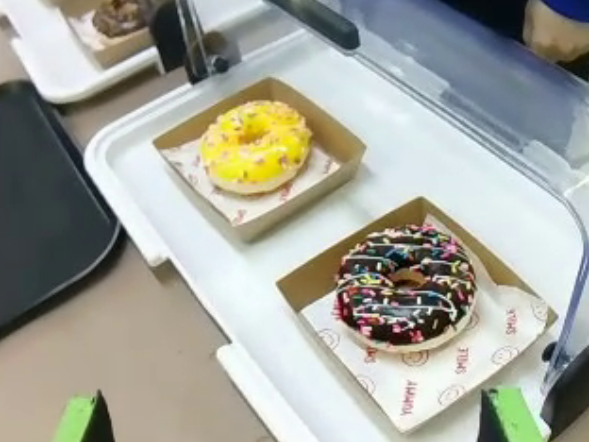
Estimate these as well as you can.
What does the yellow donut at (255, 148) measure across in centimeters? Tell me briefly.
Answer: About 9.0 cm.
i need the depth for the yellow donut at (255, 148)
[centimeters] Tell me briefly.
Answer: It's 55.2 cm away.
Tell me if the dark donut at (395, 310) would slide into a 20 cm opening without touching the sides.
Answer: yes
